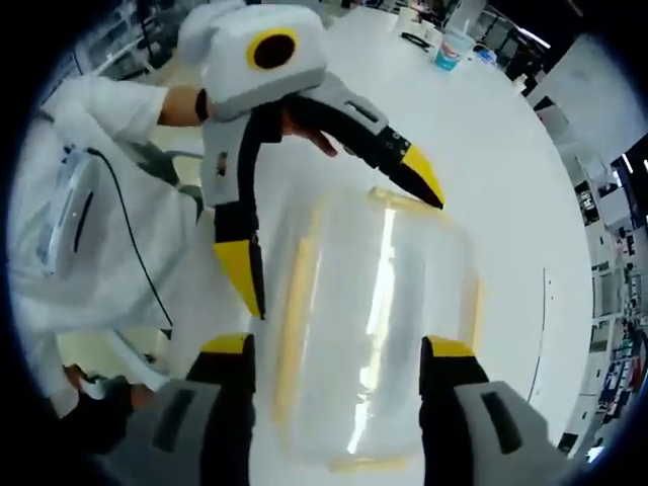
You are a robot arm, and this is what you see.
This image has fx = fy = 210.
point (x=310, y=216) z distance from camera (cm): 21.9
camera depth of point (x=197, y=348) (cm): 16.2
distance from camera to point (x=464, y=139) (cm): 31.3
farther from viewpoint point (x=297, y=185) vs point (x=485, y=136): point (x=485, y=136)
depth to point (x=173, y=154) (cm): 39.7
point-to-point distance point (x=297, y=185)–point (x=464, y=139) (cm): 32.9
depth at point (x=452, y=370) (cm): 6.6
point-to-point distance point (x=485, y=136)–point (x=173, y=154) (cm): 75.8
